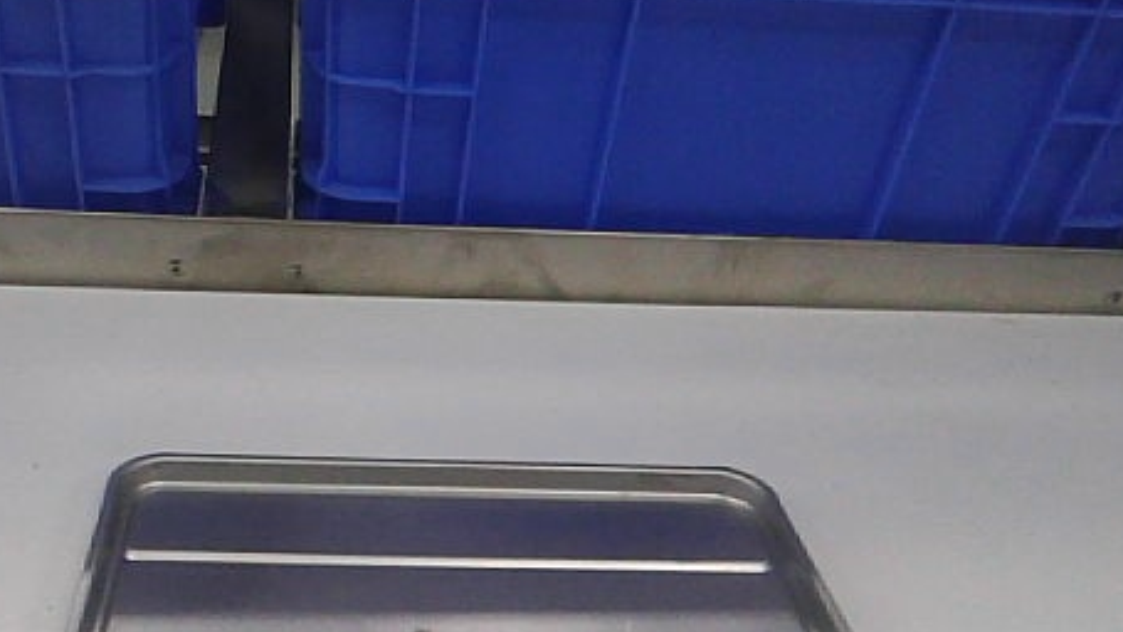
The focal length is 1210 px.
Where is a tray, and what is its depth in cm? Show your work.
Pixel: (650, 615)
Endpoints: (75, 617), (843, 622)
Apparent span = √((843 − 75)² + (622 − 617)²) = 768 px
Actual span ≈ 23.9 cm
Depth = focal length × actual span / apparent span = 1210 × 23.9 / 768 = 37.7 cm
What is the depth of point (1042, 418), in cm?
52.2
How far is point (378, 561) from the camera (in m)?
0.405
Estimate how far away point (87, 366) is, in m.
0.508
